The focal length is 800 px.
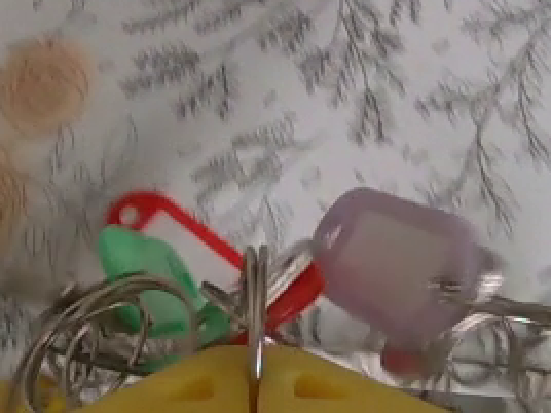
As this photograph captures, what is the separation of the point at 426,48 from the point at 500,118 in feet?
0.10

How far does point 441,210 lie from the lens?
0.24 meters

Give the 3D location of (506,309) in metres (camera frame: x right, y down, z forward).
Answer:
(0.062, 0.027, 0.223)

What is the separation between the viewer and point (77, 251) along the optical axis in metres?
0.23

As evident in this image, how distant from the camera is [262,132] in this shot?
0.24m

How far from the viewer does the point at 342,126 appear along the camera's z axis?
24.6cm

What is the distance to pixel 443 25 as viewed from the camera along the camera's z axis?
25.6 cm

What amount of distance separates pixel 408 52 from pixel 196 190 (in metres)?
0.08

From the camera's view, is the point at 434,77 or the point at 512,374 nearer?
the point at 512,374

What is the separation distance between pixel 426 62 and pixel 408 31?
0.01 m

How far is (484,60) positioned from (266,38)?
0.07 m

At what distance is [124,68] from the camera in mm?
240

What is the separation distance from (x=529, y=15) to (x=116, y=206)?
0.481 ft

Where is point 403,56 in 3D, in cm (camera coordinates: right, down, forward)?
(4.1, -4.8, 25.2)

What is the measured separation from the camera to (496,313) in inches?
8.80

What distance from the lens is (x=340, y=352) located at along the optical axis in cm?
23.5

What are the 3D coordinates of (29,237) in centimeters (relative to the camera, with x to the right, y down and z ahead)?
(-7.0, 0.8, 22.8)

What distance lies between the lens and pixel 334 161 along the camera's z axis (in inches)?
9.58

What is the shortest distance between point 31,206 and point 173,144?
4.5 centimetres
